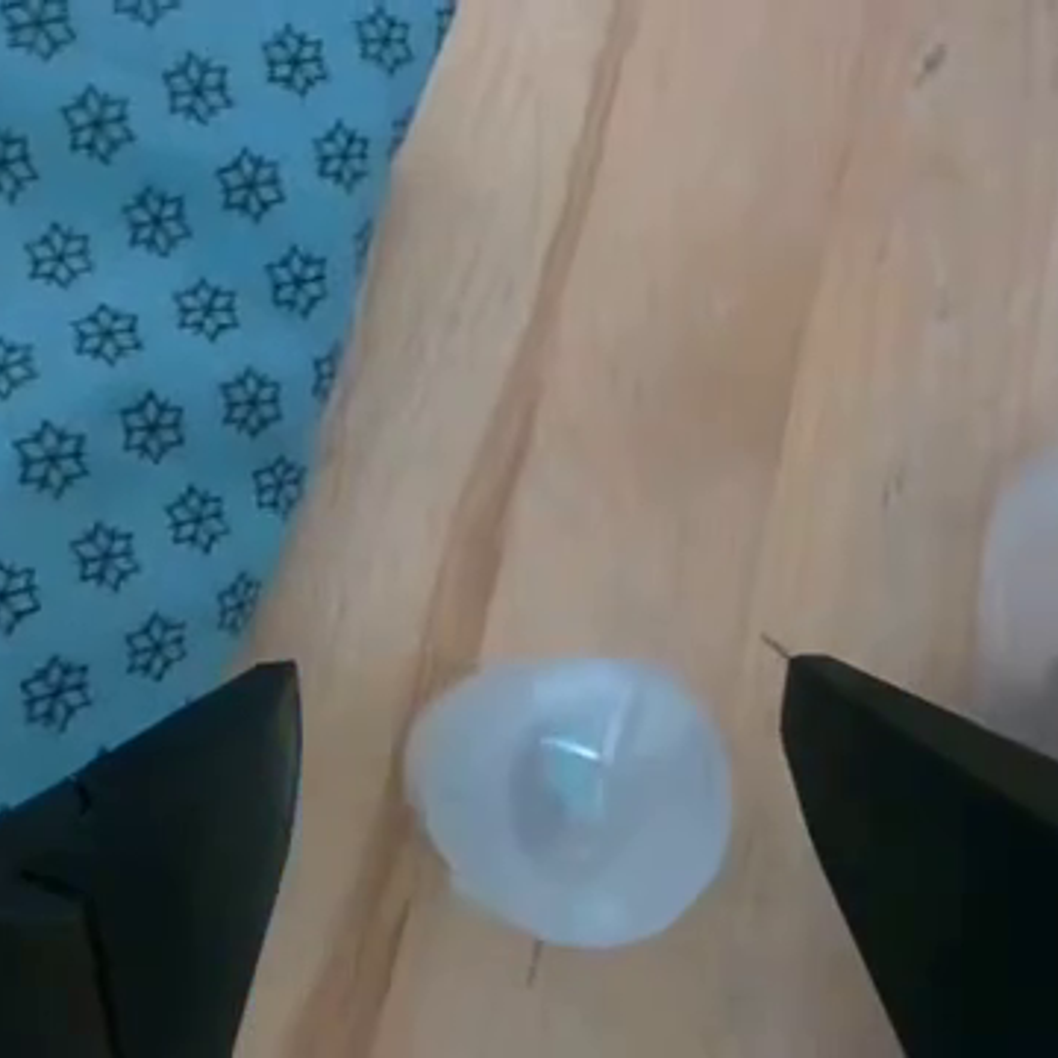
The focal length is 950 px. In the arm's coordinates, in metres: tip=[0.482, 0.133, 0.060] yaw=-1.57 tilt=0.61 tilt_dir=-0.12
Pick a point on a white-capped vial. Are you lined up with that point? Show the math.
White-capped vial: pixel (565, 794)
Going straight down, the gripper lands at: (478, 723)
Gap right in the picture ≈ 0.016 m
Gap up in the picture ≈ -0.012 m
Picture right, in the arm's axes = (cos(yaw), sin(yaw)) = (cos(-1.57), sin(-1.57)) = (0.001, -1.000)
Picture up, in the arm's axes = (-sin(yaw), cos(yaw)) = (1.000, 0.001)
Move = gap right × picture right + gap up × picture up = 0.016 × (0.001, -1.000) + (-0.012) × (1.000, 0.001) = (-0.012, -0.016) m
Target = tip + move = (0.482, 0.133) + (-0.012, -0.016) = (0.470, 0.117) m
Distance to move = √((-0.012)² + (-0.016)²) = 0.02000 m
Lined up (within 0.02 m)? 0.02000 ≥ 0.02, so no
